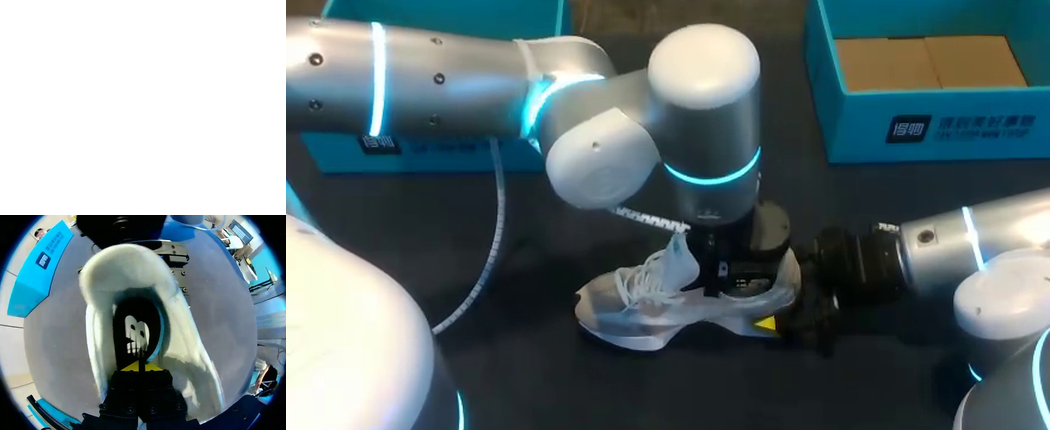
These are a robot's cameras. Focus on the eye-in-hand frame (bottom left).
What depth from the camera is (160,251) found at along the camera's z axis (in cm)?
7.3

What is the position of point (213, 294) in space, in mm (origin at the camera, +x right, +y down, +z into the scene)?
(148, -63, 147)

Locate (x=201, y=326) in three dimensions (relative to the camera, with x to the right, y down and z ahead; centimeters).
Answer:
(10.3, 0.3, 14.3)

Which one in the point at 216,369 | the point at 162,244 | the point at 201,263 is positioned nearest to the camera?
the point at 162,244

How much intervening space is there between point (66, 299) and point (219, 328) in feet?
1.08

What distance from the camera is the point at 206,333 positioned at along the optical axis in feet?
0.46

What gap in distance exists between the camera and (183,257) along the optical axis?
0.249 feet

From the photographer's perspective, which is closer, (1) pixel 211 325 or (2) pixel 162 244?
(2) pixel 162 244

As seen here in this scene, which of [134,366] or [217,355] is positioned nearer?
[134,366]

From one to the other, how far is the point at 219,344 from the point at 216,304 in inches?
3.12

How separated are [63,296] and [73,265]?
3.64 inches

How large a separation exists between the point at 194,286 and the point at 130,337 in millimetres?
150

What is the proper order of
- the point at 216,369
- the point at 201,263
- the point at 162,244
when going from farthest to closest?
the point at 201,263 > the point at 216,369 > the point at 162,244

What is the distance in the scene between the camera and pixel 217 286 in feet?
0.48

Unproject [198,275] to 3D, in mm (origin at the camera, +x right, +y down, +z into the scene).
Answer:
(118, -102, 151)

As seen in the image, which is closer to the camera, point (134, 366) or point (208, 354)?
point (134, 366)

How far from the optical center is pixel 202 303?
0.15 meters

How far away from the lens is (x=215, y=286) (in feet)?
0.48

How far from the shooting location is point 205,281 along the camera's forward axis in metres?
0.15

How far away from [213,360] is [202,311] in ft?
0.33

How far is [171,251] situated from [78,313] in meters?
0.18

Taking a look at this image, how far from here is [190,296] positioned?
14.8 centimetres

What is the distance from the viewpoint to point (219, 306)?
144 mm
